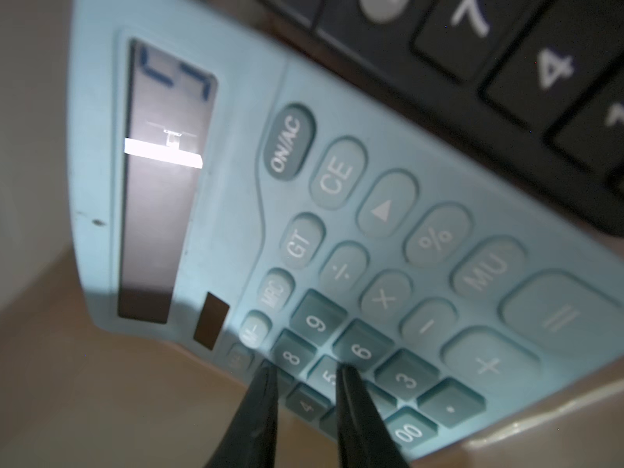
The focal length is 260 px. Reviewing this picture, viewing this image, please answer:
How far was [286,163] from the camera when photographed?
0.06 metres

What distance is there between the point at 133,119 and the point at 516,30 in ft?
0.27

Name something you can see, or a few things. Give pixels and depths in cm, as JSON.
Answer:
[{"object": "light blue calculator", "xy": [356, 243], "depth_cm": 6.9}, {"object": "black calculator", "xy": [557, 80], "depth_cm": 4.8}]

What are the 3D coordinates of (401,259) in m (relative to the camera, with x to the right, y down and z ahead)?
(0.023, 0.006, 0.067)

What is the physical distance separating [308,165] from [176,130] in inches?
1.34

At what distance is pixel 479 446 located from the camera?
104 mm

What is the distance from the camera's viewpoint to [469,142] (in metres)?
0.06

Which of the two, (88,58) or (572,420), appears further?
(572,420)

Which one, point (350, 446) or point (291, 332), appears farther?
point (291, 332)

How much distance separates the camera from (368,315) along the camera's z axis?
0.08 metres

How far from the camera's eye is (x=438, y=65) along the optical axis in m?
0.05

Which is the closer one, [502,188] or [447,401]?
[502,188]

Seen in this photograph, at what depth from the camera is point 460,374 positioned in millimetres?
78

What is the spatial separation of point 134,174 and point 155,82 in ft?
0.08

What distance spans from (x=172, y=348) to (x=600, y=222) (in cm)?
15.3

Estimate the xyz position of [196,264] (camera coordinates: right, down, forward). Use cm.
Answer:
(-3.8, 0.9, 8.8)

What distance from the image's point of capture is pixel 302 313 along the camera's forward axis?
0.277ft

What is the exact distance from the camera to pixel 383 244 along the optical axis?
6.7 centimetres
